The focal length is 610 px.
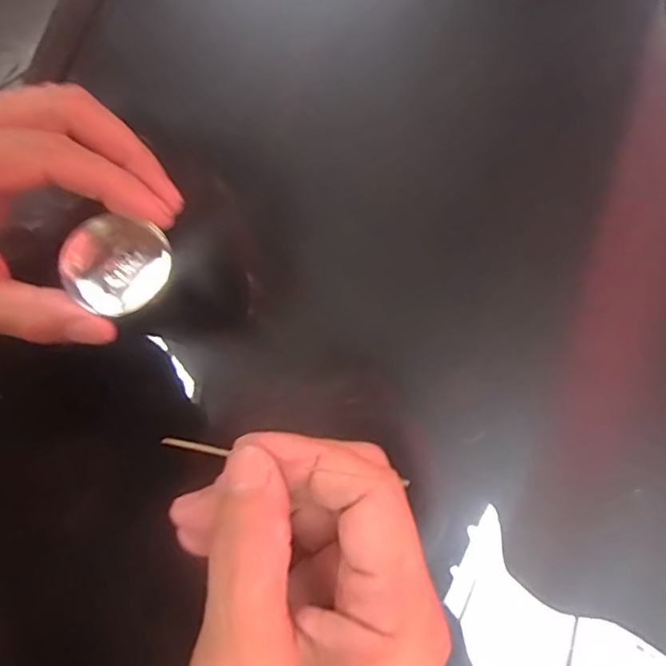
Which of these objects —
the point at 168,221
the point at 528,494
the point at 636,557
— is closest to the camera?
the point at 168,221

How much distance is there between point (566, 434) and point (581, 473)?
0.204 m

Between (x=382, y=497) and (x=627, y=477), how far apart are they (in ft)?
8.340

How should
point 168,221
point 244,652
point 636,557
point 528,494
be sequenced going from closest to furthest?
point 244,652 → point 168,221 → point 636,557 → point 528,494

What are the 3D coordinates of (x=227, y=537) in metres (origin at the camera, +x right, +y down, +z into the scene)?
(-0.029, 0.057, 0.169)

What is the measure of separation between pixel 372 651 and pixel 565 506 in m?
2.595

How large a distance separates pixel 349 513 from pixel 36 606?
34.0 centimetres

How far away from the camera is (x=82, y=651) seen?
0.422 meters

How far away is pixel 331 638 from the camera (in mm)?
170

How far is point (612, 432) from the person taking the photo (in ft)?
8.123

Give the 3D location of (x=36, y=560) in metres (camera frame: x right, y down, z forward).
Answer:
(-0.201, 0.154, 0.410)

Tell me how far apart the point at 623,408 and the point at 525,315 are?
2.047 feet

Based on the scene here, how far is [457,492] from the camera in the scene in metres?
2.735

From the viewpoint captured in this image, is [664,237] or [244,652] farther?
[664,237]

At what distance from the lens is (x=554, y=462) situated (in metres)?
2.615

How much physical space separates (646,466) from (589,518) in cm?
30.0

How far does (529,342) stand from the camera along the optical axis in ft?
7.833

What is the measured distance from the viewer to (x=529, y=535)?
8.137 feet

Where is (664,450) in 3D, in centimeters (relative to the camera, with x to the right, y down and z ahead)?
(127.9, 45.4, 233.8)

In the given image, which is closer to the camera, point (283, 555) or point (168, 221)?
point (283, 555)

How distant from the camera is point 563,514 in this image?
2.482 meters

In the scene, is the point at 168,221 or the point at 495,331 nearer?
the point at 168,221

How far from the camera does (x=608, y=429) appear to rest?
249.3 centimetres
